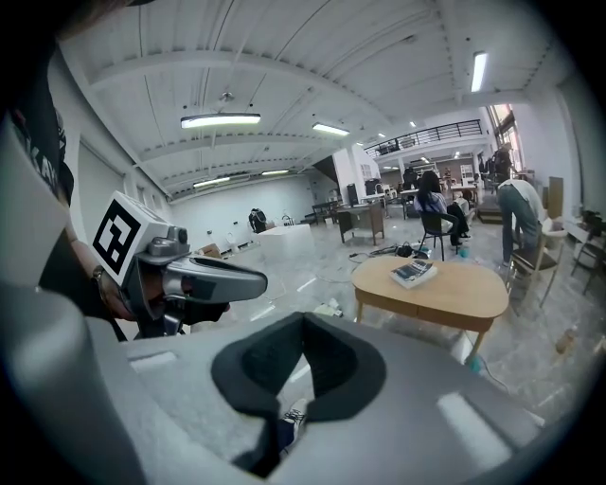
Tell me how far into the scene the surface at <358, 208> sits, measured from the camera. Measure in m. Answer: approx. 2.512 m
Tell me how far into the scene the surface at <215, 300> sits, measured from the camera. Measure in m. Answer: approx. 0.126 m
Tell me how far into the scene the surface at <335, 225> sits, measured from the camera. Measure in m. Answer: approx. 4.966 m
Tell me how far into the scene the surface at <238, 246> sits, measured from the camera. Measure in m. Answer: approx. 5.275 m
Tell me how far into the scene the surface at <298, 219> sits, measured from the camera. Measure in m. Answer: approx. 5.486 m
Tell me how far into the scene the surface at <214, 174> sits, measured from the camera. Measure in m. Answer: approx. 3.707 m
